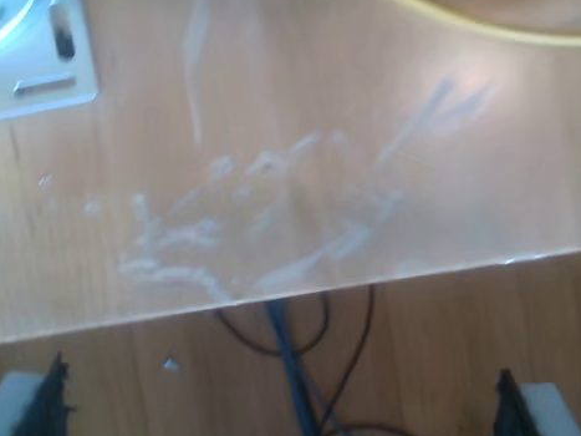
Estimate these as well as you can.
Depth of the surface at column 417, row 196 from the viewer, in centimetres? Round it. 37 cm
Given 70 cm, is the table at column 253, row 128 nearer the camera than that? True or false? true
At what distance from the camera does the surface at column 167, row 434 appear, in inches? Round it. 48 in
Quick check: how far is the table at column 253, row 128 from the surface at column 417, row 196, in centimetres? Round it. 9 cm
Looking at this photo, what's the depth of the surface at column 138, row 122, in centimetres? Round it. 37 cm
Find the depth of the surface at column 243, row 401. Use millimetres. 1199 mm
